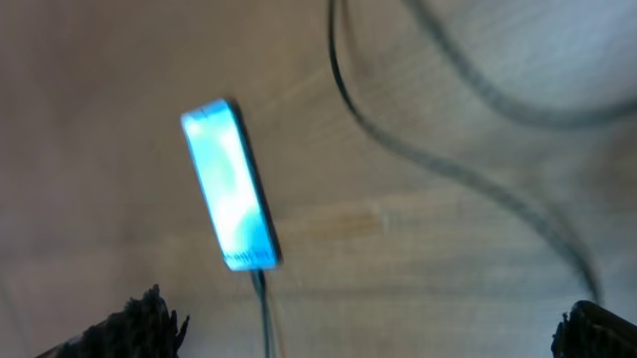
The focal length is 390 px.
**Question:** Which way should the end effector shift to line up with the phone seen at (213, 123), left or right?
**Answer:** left

**Question:** In the direction the gripper is pointing, how far off is the phone (centimeters)? Just the number.
**Answer:** 28.1

